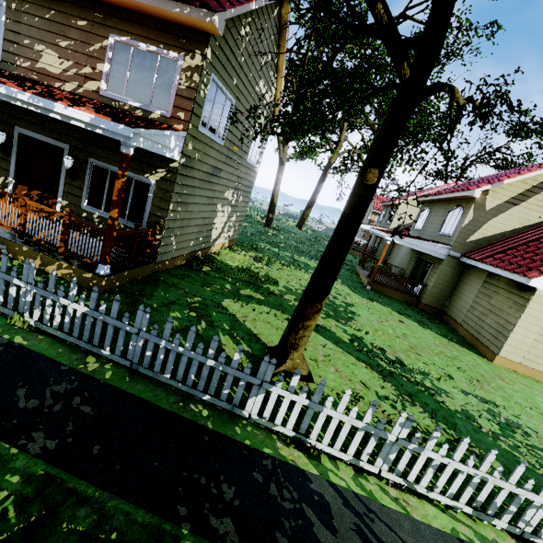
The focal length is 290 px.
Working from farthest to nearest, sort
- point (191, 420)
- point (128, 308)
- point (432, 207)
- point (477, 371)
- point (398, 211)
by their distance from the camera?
point (398, 211), point (432, 207), point (477, 371), point (128, 308), point (191, 420)

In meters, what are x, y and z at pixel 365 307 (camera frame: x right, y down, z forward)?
(3.97, 1.53, 12.47)

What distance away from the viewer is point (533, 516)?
13.0ft

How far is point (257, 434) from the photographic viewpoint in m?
4.25

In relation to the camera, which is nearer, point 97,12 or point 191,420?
point 191,420

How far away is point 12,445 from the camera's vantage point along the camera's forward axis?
305 centimetres

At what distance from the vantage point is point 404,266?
20826 mm

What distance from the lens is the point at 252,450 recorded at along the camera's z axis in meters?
3.98

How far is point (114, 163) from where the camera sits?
7.81m

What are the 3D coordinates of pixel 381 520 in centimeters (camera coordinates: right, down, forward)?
(135, 307, 364)

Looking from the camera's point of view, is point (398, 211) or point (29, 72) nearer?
point (29, 72)

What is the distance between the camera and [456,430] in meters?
5.92

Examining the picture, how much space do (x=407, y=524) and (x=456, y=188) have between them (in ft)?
59.6

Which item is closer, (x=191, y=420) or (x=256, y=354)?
(x=191, y=420)

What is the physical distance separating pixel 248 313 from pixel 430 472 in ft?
16.4

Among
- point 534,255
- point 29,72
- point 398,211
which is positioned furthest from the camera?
point 398,211

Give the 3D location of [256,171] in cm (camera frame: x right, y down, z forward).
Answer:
(-78, -499, 1470)

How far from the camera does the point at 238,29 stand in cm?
793

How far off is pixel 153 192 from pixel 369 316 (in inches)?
344

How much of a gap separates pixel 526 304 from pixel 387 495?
32.3ft

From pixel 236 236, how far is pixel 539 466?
1328 cm

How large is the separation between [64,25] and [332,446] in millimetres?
11031

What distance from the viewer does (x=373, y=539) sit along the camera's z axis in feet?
11.1
